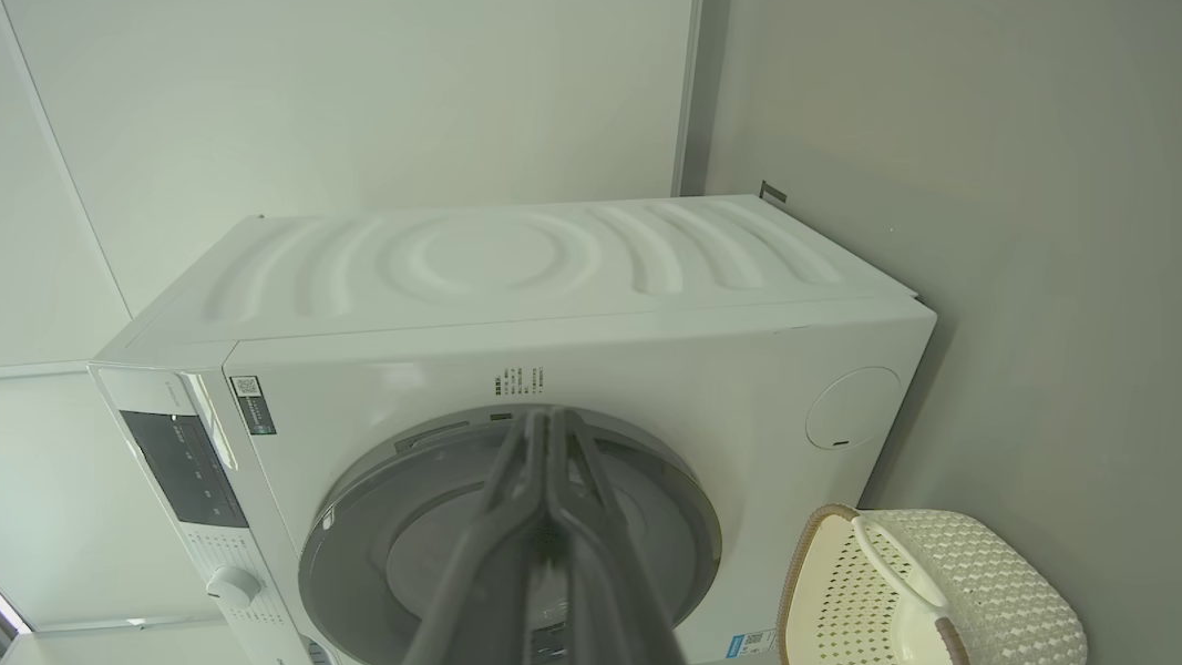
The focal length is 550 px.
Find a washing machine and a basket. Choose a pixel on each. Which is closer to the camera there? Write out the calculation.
Washing machine: at (330, 366), depth ≈ 45.4 cm
Basket: at (985, 646), depth ≈ 37.4 cm
Comparison: 37.4 < 45.4
Closer: basket
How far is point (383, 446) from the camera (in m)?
0.484
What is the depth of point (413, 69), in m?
0.927
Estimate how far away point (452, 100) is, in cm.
96.0
